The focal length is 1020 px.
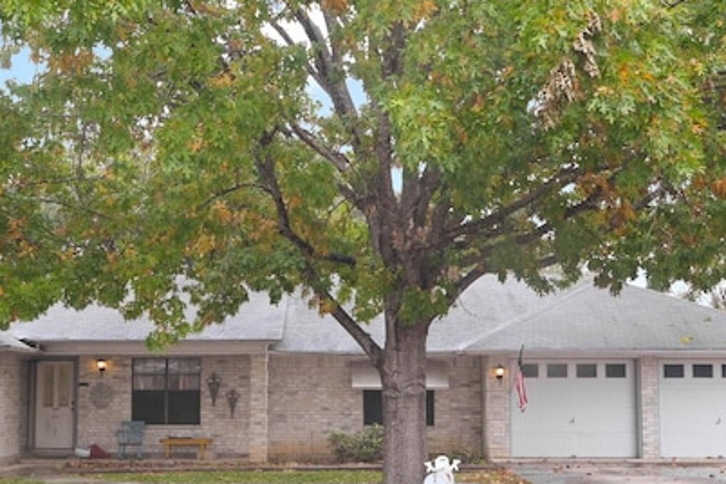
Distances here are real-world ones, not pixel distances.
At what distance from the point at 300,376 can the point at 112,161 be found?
8657mm

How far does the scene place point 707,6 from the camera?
11500 mm

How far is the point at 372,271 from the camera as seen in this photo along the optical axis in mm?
14749

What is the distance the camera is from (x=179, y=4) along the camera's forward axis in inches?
423

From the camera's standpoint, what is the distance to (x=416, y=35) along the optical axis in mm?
11164

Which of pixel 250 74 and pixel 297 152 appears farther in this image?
pixel 297 152

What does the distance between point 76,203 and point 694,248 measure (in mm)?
8588

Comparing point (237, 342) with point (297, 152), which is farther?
point (237, 342)

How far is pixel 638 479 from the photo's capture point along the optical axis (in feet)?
63.4

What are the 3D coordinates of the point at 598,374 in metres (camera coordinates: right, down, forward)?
(5.13, 2.91, 22.70)

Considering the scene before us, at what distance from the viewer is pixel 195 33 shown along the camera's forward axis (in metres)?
10.8

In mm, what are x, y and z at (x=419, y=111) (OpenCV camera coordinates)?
(540, -1255, 9980)

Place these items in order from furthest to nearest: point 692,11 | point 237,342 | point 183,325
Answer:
point 237,342 → point 183,325 → point 692,11

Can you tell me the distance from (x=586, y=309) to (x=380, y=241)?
33.4ft

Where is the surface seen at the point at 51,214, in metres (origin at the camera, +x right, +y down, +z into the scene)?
(-4.88, -0.45, 15.76)

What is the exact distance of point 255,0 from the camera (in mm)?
11509

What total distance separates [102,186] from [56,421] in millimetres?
10165

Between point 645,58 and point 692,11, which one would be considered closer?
point 645,58

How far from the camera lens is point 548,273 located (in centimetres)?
2999

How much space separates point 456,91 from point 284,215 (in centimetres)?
397

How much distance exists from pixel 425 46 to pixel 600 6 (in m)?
2.14

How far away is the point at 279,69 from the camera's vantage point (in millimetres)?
12664

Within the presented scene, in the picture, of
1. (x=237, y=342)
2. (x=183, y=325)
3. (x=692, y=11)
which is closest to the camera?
(x=692, y=11)
